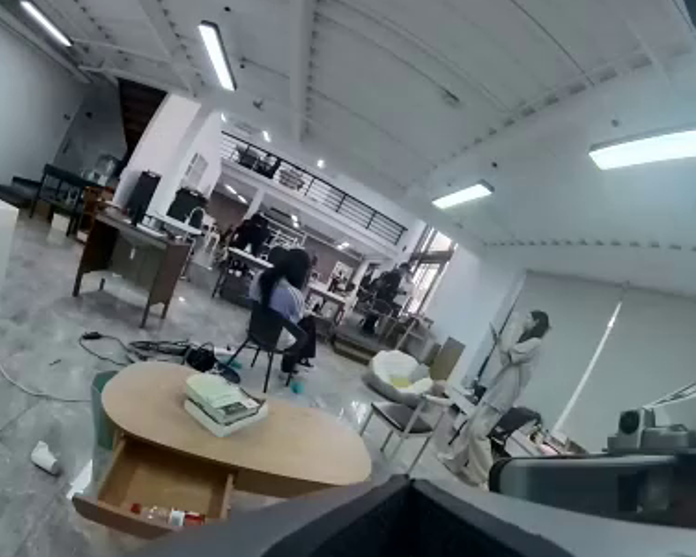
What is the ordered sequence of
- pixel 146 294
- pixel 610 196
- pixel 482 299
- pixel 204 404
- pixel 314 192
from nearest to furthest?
pixel 204 404 < pixel 610 196 < pixel 146 294 < pixel 482 299 < pixel 314 192

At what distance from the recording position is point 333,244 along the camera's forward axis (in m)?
6.354

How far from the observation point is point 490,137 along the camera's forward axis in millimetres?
2416

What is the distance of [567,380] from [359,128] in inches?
163.86

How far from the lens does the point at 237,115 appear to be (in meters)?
4.226

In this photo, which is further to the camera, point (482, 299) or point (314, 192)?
point (314, 192)

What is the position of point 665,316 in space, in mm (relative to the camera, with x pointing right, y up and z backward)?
(3267, -190, -1787)

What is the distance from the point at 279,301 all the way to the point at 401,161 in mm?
2957

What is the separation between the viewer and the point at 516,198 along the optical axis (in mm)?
3077

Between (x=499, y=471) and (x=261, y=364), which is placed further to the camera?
(x=261, y=364)

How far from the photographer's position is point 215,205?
7.073 metres

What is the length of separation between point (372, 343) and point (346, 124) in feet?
10.940

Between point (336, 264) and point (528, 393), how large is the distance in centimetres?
460.9

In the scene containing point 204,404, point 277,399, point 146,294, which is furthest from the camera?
point 146,294

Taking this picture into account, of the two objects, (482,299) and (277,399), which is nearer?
(277,399)

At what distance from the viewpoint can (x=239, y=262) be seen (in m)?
4.462

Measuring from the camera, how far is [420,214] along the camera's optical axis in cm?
486.8

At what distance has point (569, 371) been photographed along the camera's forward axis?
2.580 meters

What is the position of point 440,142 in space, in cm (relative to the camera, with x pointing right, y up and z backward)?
(97.9, 158.1, -303.4)

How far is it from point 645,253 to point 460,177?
7.913ft

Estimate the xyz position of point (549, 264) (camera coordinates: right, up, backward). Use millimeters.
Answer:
(2873, 327, -3465)

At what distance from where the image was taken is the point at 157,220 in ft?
13.517

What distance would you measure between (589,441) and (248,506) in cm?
326.8
